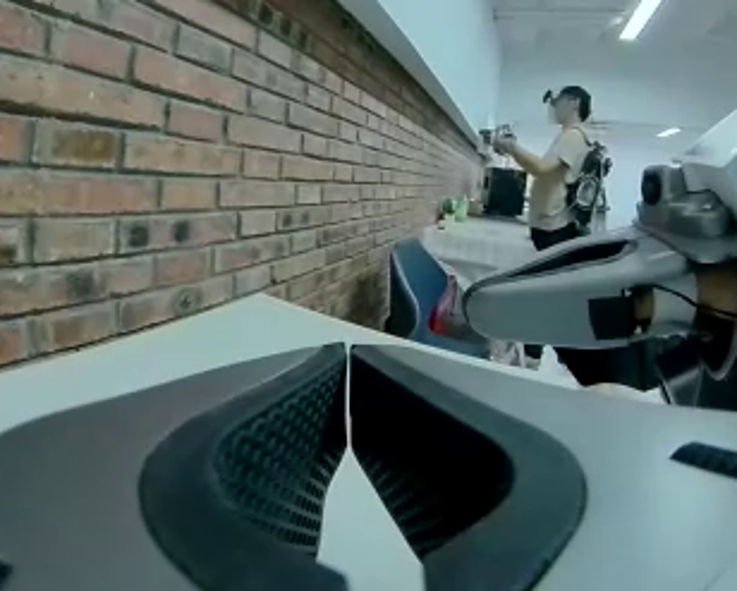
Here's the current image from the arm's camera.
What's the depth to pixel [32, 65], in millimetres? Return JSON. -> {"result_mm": 246}
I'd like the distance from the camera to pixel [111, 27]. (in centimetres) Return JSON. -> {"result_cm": 30.4}
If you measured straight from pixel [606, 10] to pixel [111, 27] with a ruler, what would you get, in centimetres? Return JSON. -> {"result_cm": 478.4}
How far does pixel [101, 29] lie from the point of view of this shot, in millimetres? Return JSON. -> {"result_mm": 295}
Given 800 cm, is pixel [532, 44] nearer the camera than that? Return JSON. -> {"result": true}
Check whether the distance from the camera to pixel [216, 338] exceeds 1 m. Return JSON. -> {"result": false}
